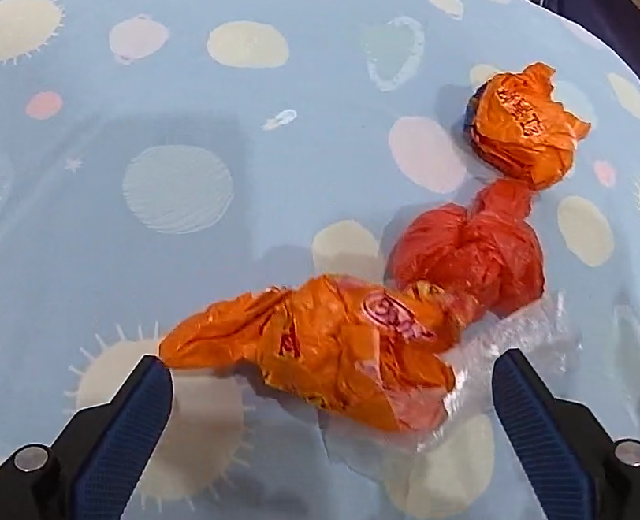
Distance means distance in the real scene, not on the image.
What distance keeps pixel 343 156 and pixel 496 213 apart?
0.260 ft

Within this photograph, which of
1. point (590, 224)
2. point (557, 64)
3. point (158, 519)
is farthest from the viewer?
point (557, 64)

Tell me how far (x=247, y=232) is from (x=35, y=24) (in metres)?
0.19

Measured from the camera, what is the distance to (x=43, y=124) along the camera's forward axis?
0.20 m

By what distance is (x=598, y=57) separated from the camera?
1.194 ft

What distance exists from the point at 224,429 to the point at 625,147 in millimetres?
331

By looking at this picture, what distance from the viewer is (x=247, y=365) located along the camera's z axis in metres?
0.18

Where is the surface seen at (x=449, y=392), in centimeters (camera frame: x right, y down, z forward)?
(3.9, 4.1, 14.1)

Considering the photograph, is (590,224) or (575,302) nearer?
(575,302)

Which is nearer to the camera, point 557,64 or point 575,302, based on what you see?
point 575,302

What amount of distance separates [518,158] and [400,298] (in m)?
0.12

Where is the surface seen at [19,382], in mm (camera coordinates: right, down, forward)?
(-111, 47, 151)

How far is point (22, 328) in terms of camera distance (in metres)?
0.16

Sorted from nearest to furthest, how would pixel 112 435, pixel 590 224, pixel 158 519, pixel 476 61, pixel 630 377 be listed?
pixel 112 435 → pixel 158 519 → pixel 630 377 → pixel 590 224 → pixel 476 61

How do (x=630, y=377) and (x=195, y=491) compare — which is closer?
(x=195, y=491)

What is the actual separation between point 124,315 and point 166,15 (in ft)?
0.60

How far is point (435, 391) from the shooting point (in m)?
0.14

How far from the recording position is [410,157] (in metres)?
0.24

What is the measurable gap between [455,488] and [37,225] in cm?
20.2

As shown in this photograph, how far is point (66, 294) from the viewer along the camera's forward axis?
0.17 m

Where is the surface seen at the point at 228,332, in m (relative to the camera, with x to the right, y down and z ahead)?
(-0.029, 0.023, 0.152)

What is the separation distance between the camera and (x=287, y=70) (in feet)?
0.82

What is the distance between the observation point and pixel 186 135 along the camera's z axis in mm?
216
